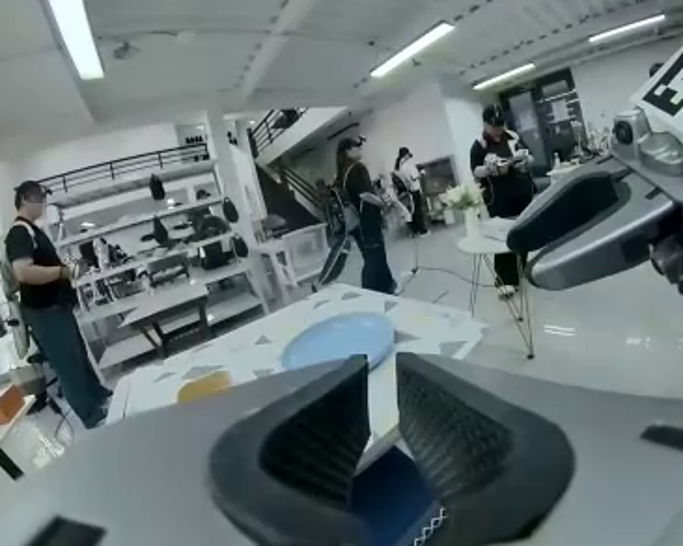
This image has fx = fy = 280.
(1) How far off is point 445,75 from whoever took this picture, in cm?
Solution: 358.4cm
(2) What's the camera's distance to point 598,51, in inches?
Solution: 97.8in
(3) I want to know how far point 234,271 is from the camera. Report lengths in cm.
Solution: 338.7cm
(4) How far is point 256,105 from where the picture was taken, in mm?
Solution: 3415mm
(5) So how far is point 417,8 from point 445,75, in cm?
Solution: 190.4cm
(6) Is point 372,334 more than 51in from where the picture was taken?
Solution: Nope
